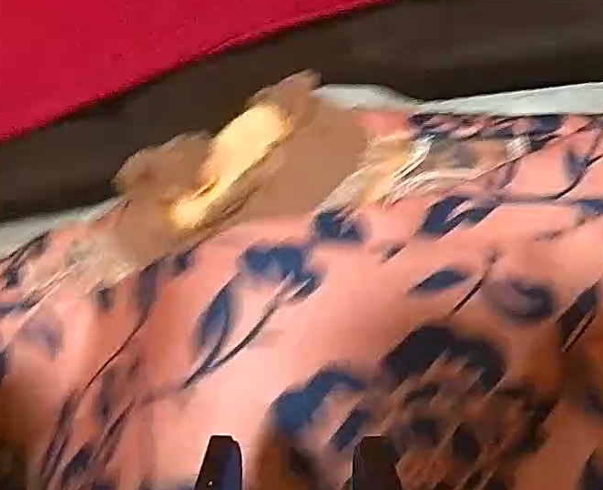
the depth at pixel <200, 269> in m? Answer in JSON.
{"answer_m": 0.203}
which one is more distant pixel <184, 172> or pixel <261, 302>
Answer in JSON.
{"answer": "pixel <184, 172>"}
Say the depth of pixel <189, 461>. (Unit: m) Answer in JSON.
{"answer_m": 0.159}
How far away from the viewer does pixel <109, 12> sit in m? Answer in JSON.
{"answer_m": 0.298}
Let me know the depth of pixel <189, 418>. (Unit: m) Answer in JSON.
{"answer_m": 0.169}
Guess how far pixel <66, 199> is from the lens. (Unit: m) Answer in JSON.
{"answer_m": 0.359}
